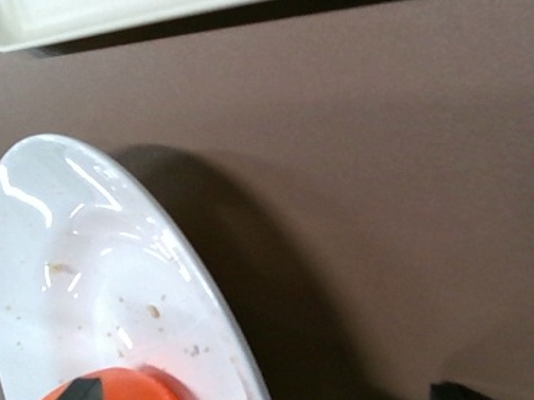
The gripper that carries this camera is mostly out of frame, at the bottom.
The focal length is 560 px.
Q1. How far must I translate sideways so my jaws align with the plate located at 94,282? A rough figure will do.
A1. Left: 8 cm.

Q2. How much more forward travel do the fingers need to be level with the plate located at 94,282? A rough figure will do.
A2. 8 cm.

